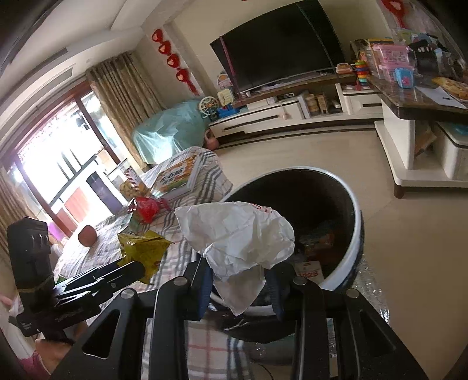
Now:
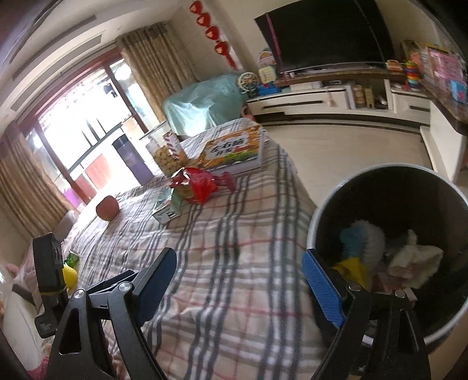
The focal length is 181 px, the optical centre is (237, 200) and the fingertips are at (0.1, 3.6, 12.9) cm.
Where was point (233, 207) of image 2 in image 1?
[168, 222]
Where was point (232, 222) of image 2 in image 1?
[163, 232]
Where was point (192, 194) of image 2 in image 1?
[142, 217]
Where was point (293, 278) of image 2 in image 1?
[187, 262]
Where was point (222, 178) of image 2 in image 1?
[161, 202]
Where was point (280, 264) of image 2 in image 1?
[182, 255]
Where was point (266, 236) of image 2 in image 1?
[179, 238]
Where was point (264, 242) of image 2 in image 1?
[177, 242]
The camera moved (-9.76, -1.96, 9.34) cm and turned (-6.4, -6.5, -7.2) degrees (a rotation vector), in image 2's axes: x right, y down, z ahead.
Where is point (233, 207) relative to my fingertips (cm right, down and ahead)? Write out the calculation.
Same point in image 1: (168, 222)
Lens distortion: too large to triangulate
Estimated depth ≈ 26.9 cm
Right of the camera = (x − centre x) × depth ÷ focal length = (233 − 237) × 26.9 ÷ 181 = -0.6 cm
Down from the camera = (y − centre y) × depth ÷ focal length = (207 − 200) × 26.9 ÷ 181 = 1.0 cm
Offset = (right, down, depth) − fingertips = (-0.6, 1.0, 26.9) − (0.1, 3.6, 12.9) = (-0.7, -2.6, 14.0) cm
Between the fingers? no
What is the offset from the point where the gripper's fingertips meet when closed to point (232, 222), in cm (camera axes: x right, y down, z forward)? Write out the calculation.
Same point in image 1: (163, 232)
Lens distortion: too large to triangulate
Estimated depth ≈ 23.7 cm
Right of the camera = (x − centre x) × depth ÷ focal length = (232 − 237) × 23.7 ÷ 181 = -0.7 cm
Down from the camera = (y − centre y) × depth ÷ focal length = (222 − 200) × 23.7 ÷ 181 = 2.9 cm
Offset = (right, down, depth) − fingertips = (-0.7, 2.9, 23.7) − (0.1, 3.6, 12.9) = (-0.8, -0.7, 10.8) cm
Between the fingers? no
